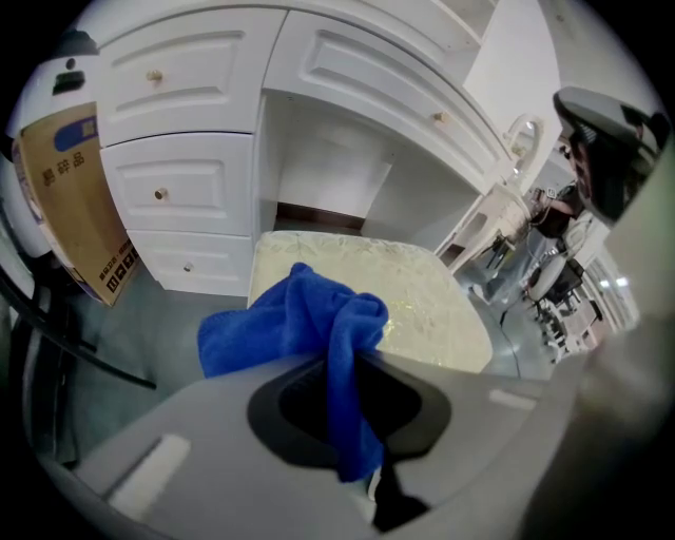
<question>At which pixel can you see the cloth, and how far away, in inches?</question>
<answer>(307, 322), 4 inches</answer>
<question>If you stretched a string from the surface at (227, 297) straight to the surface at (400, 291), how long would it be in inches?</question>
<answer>23</answer>
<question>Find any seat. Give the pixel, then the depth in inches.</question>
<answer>(432, 301), 8 inches</answer>
